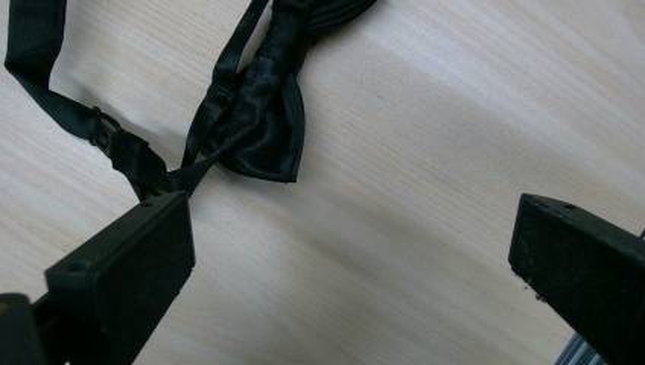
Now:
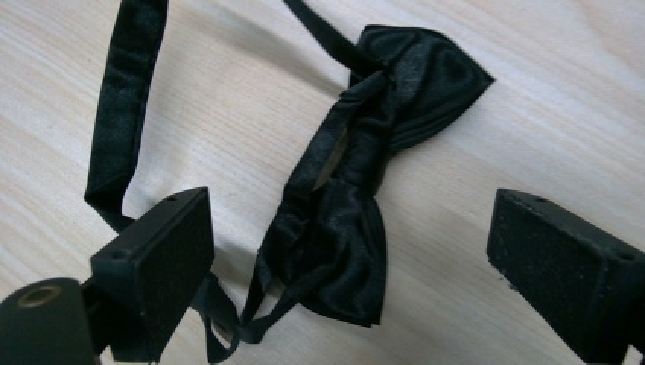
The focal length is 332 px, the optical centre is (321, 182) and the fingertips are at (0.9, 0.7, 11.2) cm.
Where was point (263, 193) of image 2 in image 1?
[195, 79]
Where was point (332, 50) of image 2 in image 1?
out of view
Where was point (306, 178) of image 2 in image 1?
[232, 57]
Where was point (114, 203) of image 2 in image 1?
[40, 77]
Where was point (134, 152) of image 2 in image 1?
[59, 23]
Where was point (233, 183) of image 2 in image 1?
[165, 69]
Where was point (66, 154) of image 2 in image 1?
out of view
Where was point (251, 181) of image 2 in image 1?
[183, 68]
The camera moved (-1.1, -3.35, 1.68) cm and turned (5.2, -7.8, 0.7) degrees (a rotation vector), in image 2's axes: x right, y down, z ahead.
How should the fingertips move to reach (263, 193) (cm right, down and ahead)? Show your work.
Match in image 1: (195, 79)
Lens distortion: small
Without the rotation = (195, 79) rotated by (-5.2, 7.8, -0.7) degrees = (246, 116)
Disparity in y = 116 - 193 = -77 px
Pixels from centre = 116 - 182 = -66 px
Depth = (focal length * move down - pixels from centre * move ahead) / disparity = (332 * (-3.35) - (-66) * 1.68) / (-77) = (-1112.2 - (-110.88)) / (-77) = -1001.32 / (-77) = 13.0 cm
Right of the camera = (x - centre x) * depth / focal length = (263 - 321) * 13.0 / 332 = -2.3 cm
Down from the camera = (y - centre y) * depth / focal length = (193 - 182) * 13.0 / 332 = 0.4 cm
From the fingertips = (right, down, depth) - fingertips = (-2.3, 0.4, 13.0) - (0.9, 0.7, 11.2) = (-3.2, -0.3, 1.8) cm
Would closing now pinch that exact spot? no
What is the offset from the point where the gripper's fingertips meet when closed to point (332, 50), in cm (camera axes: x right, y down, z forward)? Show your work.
Match in image 1: out of view, so can't triangulate
Estimated depth: about 12.0 cm
Right of the camera = (x - centre x) * depth / focal length = (332 - 321) * 12.0 / 332 = 0.4 cm
Down from the camera = (y - centre y) * depth / focal length = (50 - 182) * 12.0 / 332 = -4.8 cm
From the fingertips = (right, down, depth) - fingertips = (0.4, -4.8, 12.0) - (0.9, 0.7, 11.2) = (-0.5, -5.5, 0.8) cm
Would closing now pinch that exact spot? no
